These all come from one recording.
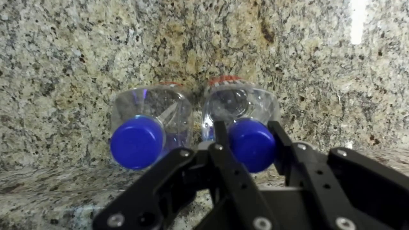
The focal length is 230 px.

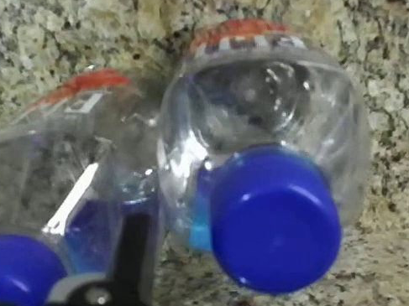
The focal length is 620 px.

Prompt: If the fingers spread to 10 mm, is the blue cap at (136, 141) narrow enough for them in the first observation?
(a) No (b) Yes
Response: a

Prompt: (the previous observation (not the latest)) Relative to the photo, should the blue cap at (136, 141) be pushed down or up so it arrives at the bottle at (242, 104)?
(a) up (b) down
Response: a

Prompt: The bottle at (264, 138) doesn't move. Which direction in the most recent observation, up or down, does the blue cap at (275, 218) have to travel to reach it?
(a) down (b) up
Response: b

